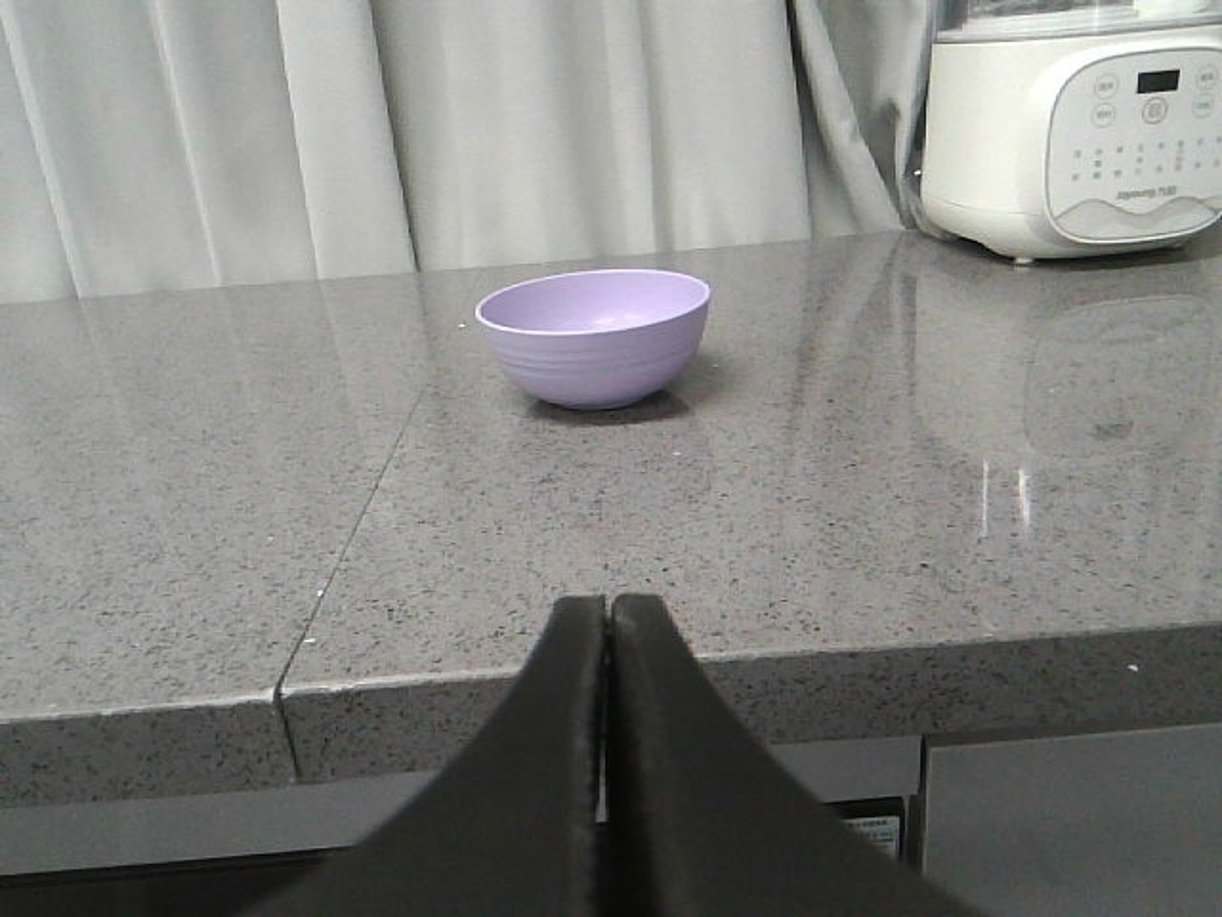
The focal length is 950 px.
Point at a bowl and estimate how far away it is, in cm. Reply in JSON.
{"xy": [587, 339], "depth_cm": 47.9}
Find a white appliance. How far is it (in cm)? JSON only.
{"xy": [1075, 113], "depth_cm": 66.8}
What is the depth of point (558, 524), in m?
0.41
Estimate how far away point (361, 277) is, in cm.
91.5
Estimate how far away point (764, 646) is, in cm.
32.3
